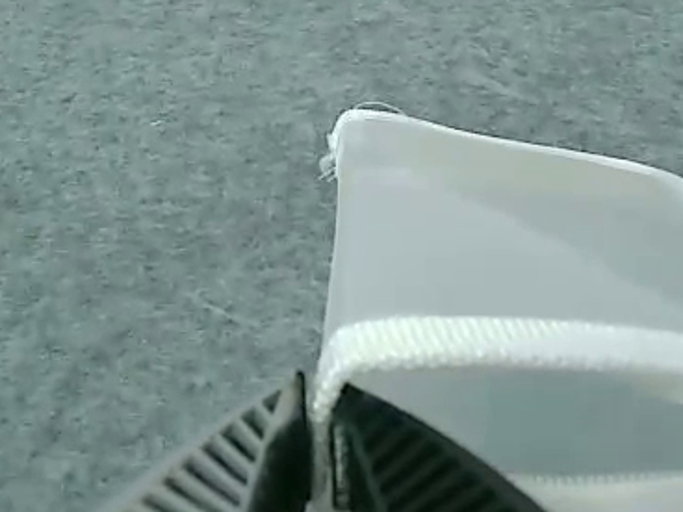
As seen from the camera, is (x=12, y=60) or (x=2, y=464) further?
(x=12, y=60)

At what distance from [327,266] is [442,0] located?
0.170m

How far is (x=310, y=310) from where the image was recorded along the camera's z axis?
286 millimetres

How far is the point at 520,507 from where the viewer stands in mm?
95

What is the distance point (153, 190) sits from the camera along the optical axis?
32.9 centimetres

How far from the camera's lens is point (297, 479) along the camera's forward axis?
0.123 m

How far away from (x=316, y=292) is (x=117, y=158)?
108 mm

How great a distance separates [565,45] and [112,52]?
205 mm

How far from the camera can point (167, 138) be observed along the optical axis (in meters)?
0.348

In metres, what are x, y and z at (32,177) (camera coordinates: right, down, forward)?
(-0.121, -0.031, 0.338)

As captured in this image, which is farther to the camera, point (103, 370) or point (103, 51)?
point (103, 51)

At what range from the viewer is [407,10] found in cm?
39.7

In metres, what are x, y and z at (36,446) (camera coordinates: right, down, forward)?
(-0.091, 0.057, 0.258)

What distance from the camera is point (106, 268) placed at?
0.996 ft

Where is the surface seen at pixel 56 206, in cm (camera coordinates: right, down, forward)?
(-10.8, -1.9, 32.6)

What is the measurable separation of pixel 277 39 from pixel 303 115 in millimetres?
55

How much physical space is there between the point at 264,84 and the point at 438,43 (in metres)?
0.082

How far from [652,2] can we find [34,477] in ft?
1.091

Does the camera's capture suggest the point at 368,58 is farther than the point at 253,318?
Yes

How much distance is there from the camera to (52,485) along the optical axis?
0.249 metres

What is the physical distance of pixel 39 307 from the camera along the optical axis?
0.963 feet
